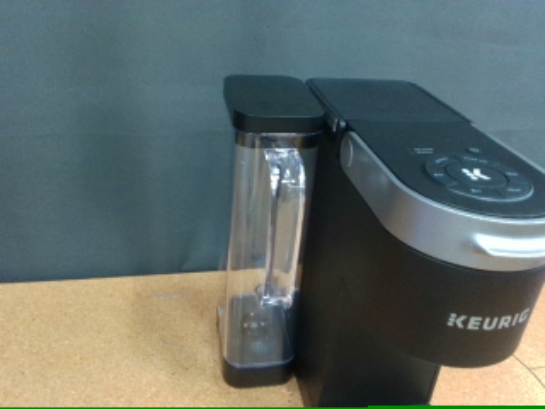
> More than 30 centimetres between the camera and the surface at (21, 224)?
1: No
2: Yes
2
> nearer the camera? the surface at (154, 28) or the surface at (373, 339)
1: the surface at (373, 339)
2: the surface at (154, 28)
1
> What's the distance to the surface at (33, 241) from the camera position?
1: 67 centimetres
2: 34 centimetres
1
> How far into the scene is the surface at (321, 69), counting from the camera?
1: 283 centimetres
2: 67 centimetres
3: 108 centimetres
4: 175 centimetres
2
